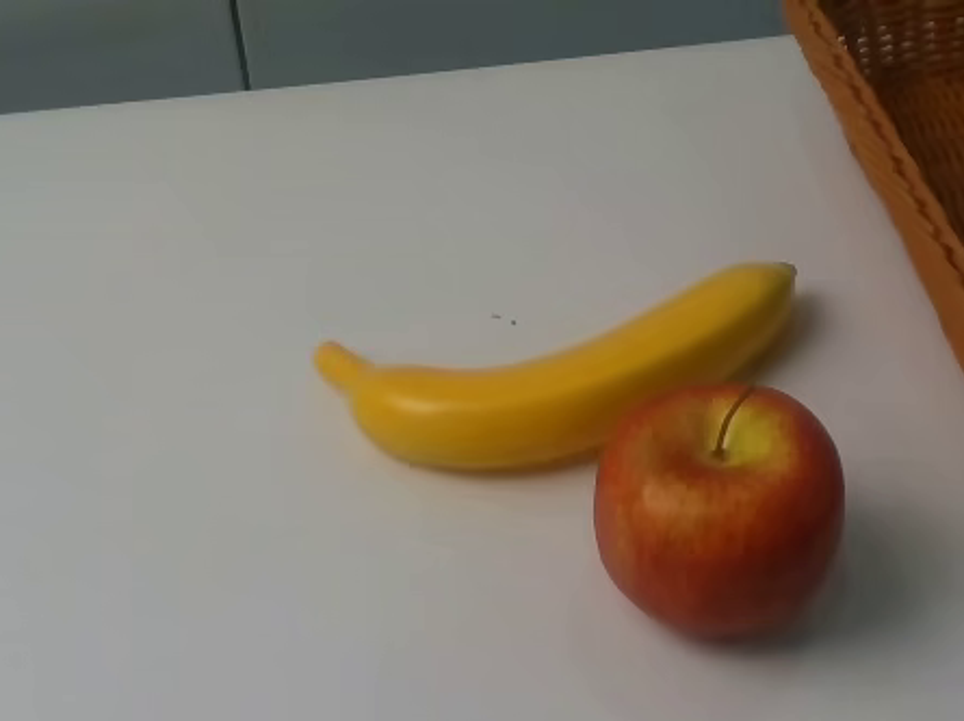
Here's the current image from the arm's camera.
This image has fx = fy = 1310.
**Let's figure out how wide the apple near (720, 477) is.**
Around 7.6cm

**Which is closer to the camera if you compare the apple near (720, 477) and the banana near (546, 410)?**
The apple

